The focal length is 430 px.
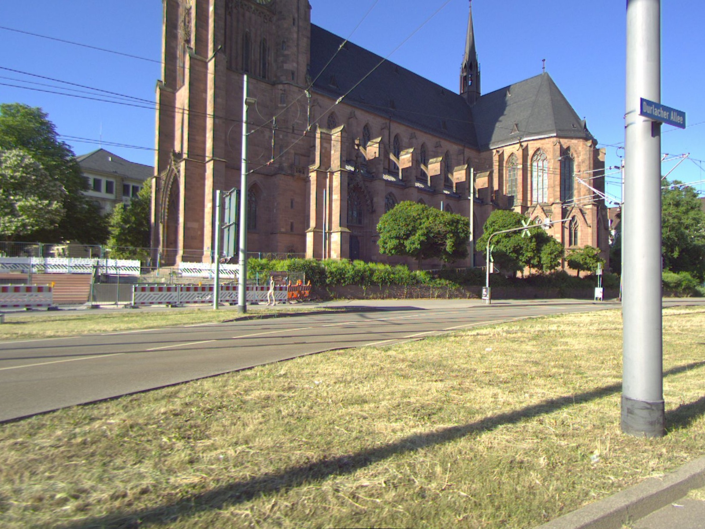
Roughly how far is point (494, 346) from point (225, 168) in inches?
1432

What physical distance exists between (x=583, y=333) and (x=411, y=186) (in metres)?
36.6

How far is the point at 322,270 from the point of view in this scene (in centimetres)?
3265

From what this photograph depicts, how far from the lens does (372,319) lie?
1699 centimetres

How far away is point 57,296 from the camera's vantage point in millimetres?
24881

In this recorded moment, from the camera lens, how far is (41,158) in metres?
45.0

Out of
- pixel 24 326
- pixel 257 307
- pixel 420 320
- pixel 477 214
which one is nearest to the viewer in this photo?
pixel 24 326

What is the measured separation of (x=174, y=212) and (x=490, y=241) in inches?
1270

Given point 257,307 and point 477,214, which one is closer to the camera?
point 257,307

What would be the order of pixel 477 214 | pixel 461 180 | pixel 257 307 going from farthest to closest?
pixel 477 214 → pixel 461 180 → pixel 257 307

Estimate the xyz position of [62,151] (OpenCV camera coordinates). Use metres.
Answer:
(-32.12, -12.02, 49.70)

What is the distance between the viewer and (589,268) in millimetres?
45867

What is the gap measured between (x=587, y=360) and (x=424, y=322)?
27.1 feet

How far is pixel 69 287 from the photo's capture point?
85.5ft

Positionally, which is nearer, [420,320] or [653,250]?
[653,250]

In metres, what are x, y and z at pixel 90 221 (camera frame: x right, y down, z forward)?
(-27.53, -4.30, 46.95)

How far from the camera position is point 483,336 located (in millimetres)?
12348

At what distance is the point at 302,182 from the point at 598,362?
39921mm

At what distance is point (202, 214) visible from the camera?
40109mm

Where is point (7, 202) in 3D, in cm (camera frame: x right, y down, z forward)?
(-3083, -537, 4029)

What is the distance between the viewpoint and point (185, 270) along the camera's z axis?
32031mm

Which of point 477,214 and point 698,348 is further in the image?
point 477,214

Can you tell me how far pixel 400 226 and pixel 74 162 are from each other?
40.8 meters
